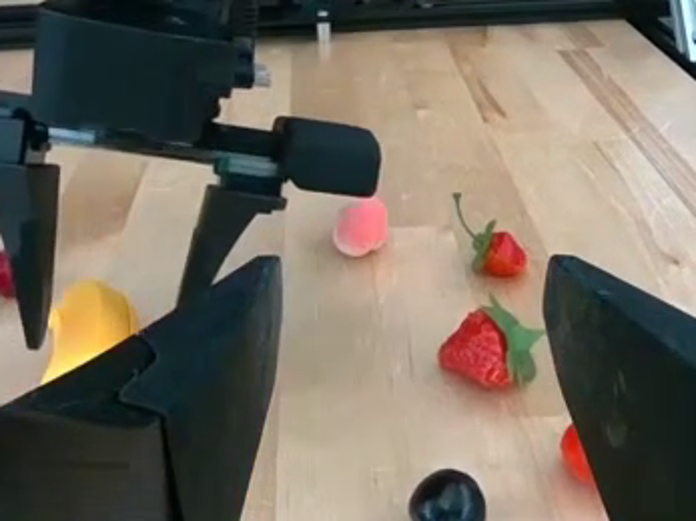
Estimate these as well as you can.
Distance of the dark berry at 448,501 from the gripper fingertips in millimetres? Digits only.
140
